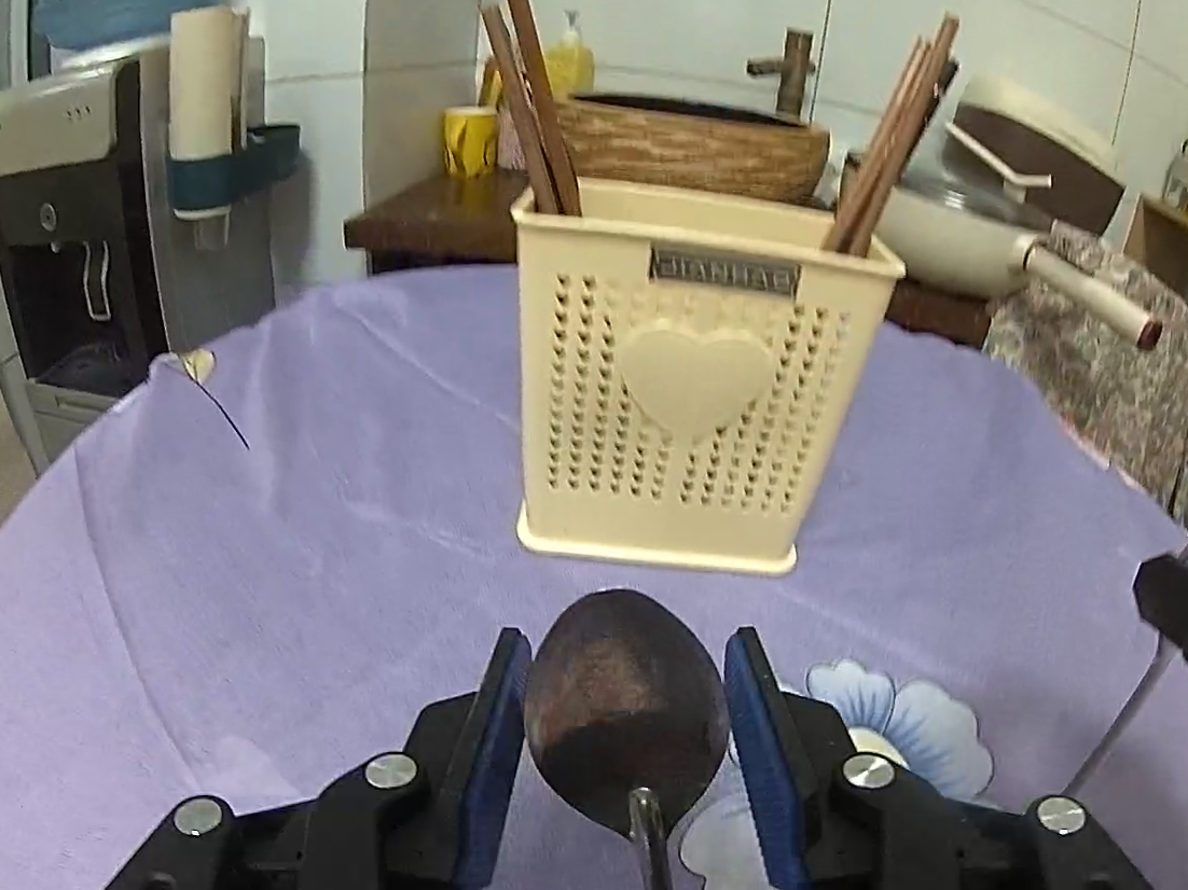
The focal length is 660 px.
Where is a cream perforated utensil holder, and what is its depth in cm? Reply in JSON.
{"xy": [693, 380], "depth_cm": 24.7}
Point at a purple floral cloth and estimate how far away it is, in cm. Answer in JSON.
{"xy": [281, 598], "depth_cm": 25.9}
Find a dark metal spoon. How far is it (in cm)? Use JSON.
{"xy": [624, 712], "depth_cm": 10.1}
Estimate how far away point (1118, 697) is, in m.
0.241
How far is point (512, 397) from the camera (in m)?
0.407
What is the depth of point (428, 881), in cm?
6.3
